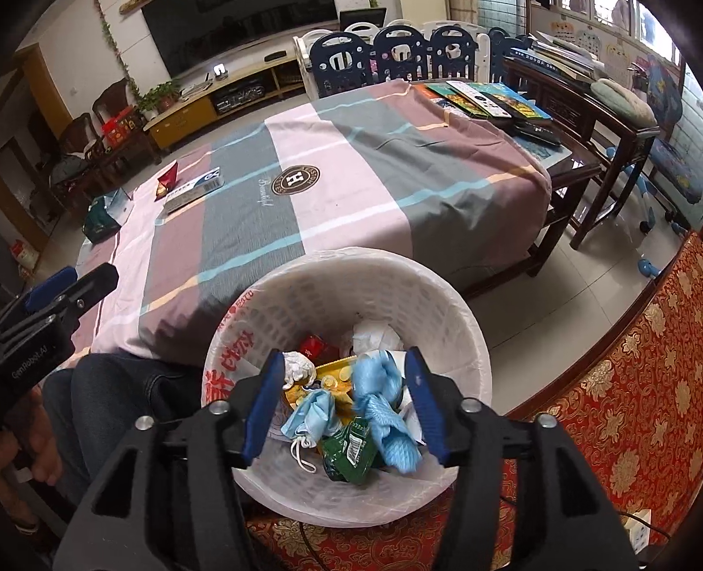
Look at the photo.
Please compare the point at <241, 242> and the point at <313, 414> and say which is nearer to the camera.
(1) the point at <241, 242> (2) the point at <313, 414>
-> (2)
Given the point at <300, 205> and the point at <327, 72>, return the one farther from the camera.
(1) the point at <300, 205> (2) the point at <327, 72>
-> (2)
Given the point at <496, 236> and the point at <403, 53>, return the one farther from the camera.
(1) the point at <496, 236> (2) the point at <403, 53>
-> (2)
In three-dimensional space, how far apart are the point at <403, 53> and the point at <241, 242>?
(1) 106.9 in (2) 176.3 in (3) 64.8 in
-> (3)
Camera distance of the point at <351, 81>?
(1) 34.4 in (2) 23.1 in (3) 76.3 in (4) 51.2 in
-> (4)
